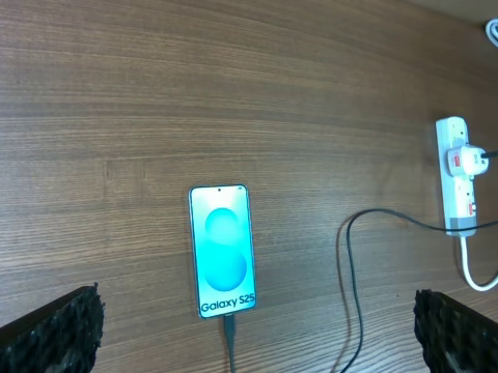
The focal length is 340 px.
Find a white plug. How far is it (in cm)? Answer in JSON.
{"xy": [468, 165], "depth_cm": 53.6}
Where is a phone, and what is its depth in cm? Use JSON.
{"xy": [219, 208], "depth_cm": 38.5}
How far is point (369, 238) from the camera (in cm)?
49.7
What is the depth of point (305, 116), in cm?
46.6
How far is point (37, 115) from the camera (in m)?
0.321
